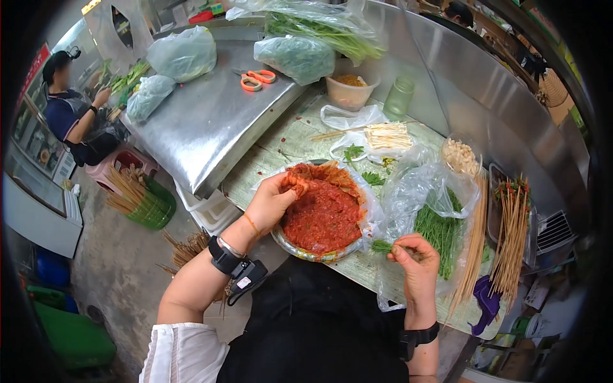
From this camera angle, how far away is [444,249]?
0.370 m

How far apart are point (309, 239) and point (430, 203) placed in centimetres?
27.4

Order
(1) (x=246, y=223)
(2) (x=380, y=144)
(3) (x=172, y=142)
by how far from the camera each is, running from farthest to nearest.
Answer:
(2) (x=380, y=144) → (3) (x=172, y=142) → (1) (x=246, y=223)

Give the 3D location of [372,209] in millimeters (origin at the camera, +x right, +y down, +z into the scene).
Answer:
(130, 35, 351)

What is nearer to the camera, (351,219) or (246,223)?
(246,223)

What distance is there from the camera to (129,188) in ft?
2.265

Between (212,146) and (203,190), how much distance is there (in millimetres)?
98

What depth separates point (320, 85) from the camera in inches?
24.54

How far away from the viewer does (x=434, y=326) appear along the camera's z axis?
22.4 centimetres

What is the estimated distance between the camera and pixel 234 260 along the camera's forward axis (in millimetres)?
290

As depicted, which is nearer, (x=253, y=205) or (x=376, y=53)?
(x=253, y=205)

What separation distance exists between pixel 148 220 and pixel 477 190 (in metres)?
1.425

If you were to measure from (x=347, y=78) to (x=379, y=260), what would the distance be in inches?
20.77

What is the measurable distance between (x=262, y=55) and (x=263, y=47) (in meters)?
0.026

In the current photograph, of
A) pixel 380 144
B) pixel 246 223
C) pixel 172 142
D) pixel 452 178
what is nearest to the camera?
pixel 246 223

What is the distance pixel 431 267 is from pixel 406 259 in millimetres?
48

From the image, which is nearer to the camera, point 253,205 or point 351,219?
point 253,205

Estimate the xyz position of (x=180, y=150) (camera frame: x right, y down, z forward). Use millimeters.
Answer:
(-286, -95, 389)

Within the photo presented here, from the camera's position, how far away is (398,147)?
0.480 m

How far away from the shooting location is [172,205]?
1023 millimetres

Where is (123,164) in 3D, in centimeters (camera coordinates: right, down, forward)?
(-170.9, -25.4, 127.0)

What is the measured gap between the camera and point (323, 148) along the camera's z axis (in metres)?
0.520

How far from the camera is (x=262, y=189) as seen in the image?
1.030 feet
